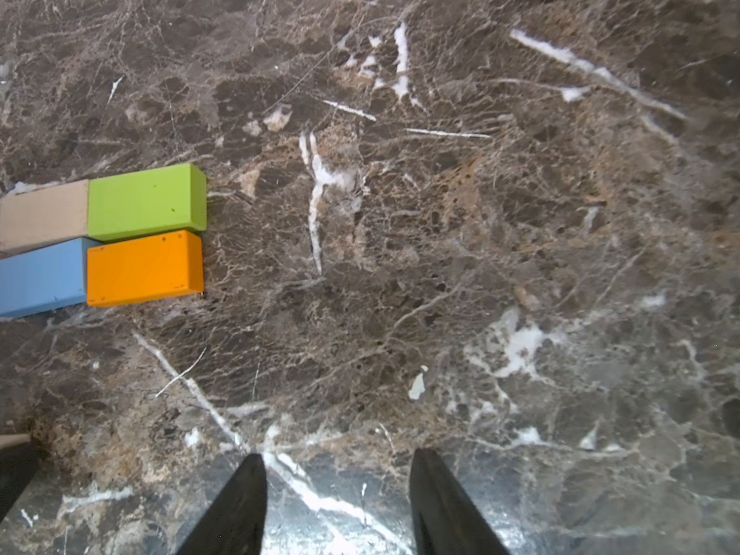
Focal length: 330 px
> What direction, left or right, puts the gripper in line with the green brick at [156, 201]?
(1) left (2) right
(1) left
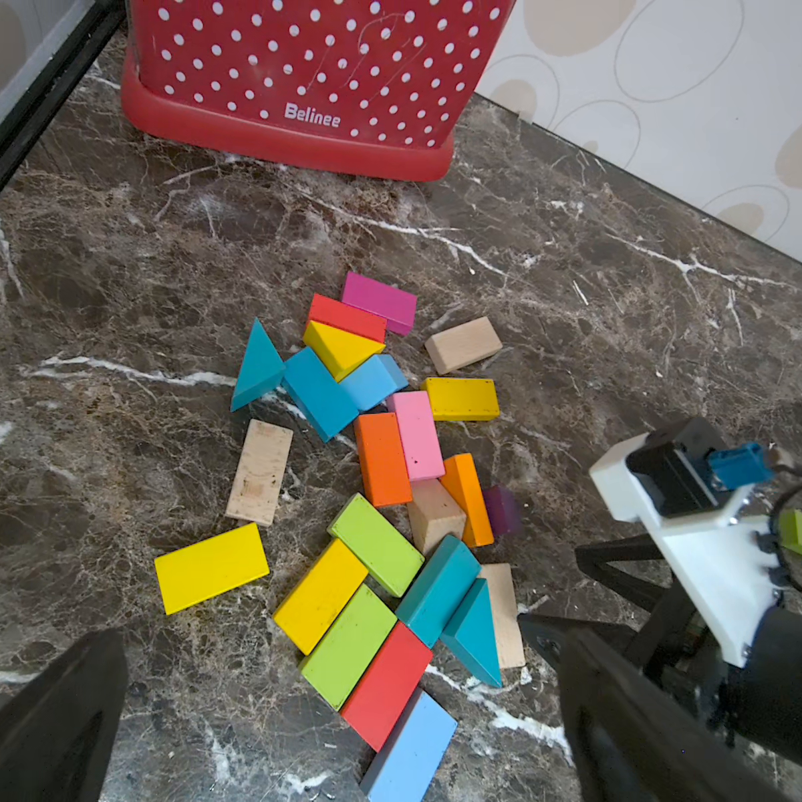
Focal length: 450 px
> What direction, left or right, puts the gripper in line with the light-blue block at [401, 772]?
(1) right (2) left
(1) right
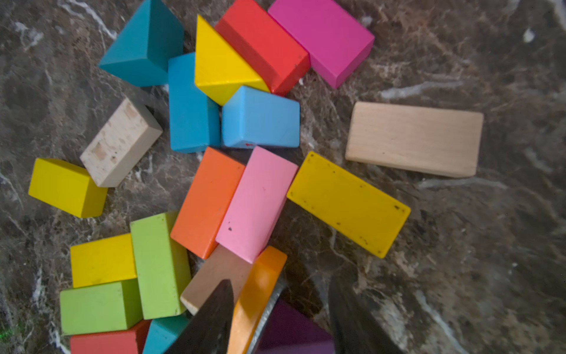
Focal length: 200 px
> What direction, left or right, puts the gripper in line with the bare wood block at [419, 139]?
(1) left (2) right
(2) right
